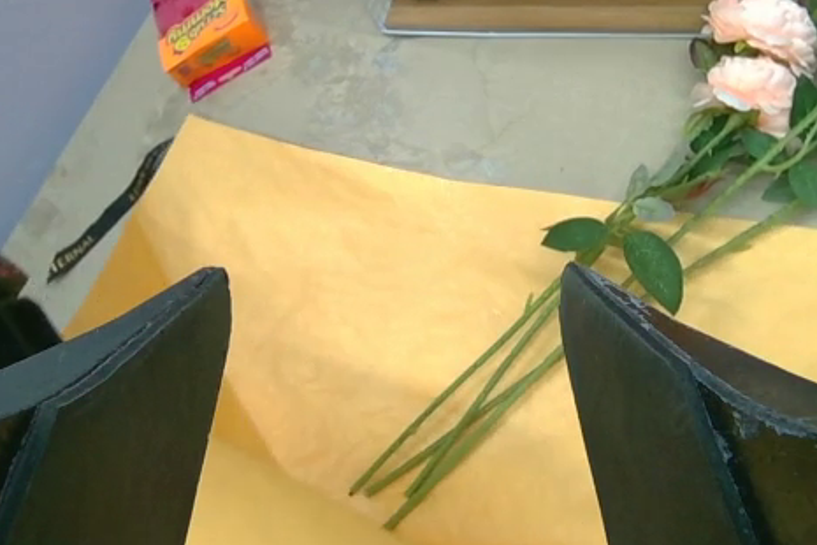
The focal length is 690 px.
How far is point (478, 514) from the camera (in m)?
0.448
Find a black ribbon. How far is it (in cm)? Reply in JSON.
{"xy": [65, 257], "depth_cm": 69.5}
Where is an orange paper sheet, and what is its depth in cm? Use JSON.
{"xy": [375, 275], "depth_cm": 55.0}
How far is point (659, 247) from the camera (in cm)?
40.7
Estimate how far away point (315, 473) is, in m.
0.503
